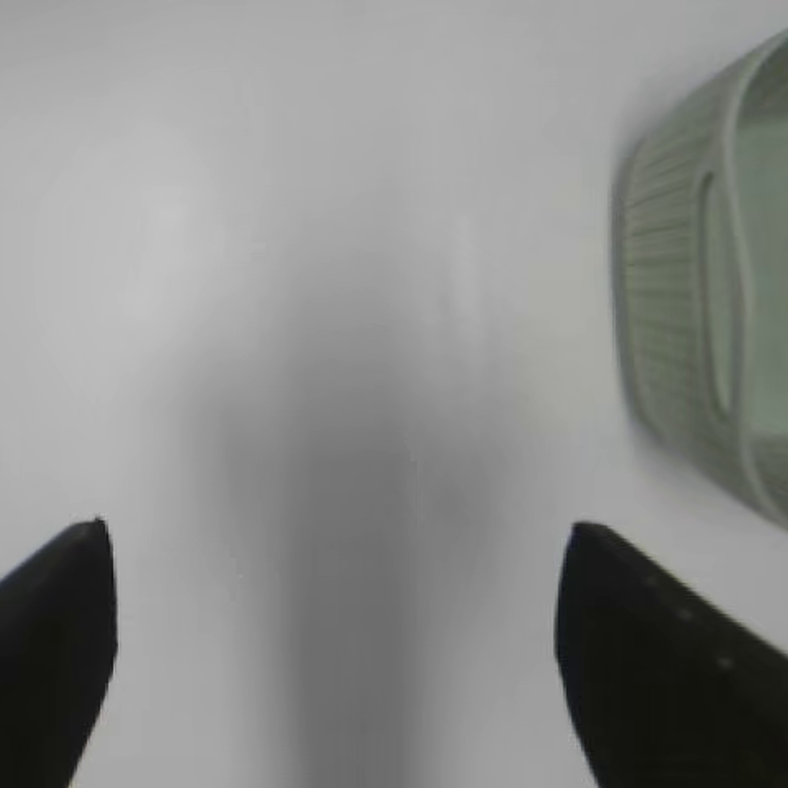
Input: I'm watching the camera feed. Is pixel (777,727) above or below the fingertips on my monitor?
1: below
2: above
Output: 1
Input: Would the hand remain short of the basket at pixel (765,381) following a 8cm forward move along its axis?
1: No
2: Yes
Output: 2
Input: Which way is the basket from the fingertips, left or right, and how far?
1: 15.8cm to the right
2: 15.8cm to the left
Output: 1
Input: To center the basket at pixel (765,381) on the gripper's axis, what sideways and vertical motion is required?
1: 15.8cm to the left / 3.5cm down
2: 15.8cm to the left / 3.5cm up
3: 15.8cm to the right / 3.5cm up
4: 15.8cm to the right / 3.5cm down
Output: 4
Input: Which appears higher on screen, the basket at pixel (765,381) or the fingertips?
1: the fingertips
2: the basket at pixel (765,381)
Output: 2
